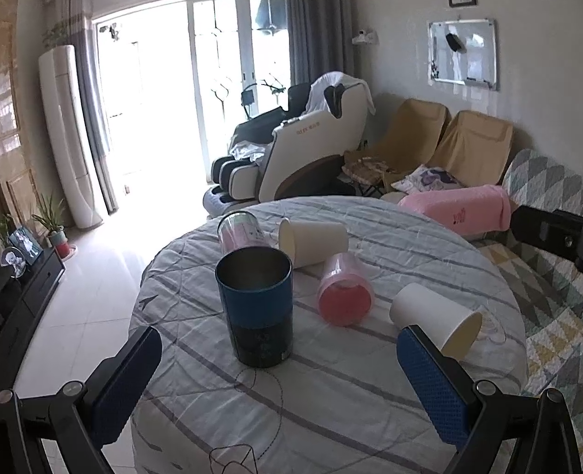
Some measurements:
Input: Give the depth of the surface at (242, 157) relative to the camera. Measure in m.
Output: 1.954 metres
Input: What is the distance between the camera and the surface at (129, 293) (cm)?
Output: 135.8 centimetres
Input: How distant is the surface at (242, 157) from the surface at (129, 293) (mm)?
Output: 1187 millimetres
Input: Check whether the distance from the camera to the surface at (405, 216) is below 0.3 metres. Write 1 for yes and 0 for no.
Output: 0
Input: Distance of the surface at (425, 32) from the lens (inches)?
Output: 56.7 inches
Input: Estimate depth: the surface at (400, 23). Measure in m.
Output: 1.633 metres
